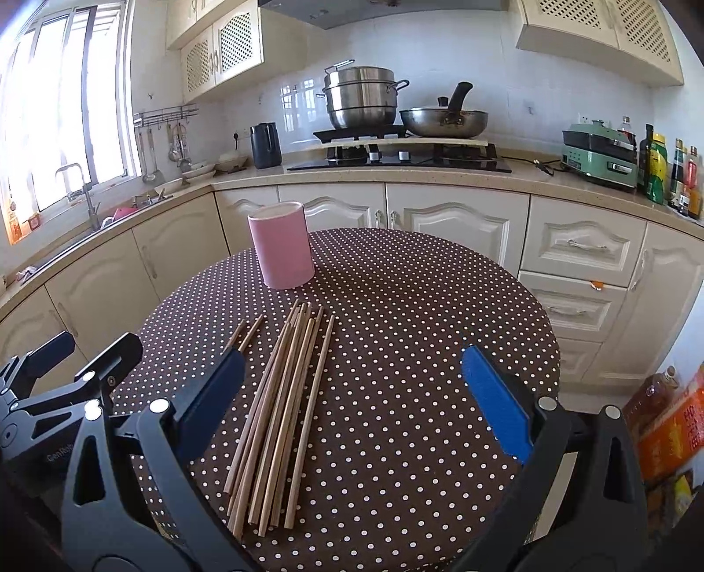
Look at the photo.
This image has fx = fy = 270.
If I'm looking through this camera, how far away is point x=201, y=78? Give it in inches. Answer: about 43.3 inches
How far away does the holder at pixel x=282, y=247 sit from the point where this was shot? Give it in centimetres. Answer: about 35.9 centimetres
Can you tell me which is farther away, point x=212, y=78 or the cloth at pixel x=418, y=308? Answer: point x=212, y=78
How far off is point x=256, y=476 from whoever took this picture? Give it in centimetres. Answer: about 14.8 centimetres
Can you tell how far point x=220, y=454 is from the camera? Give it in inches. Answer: about 6.5 inches
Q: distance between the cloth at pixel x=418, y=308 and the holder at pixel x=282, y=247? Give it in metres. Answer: about 0.195 metres
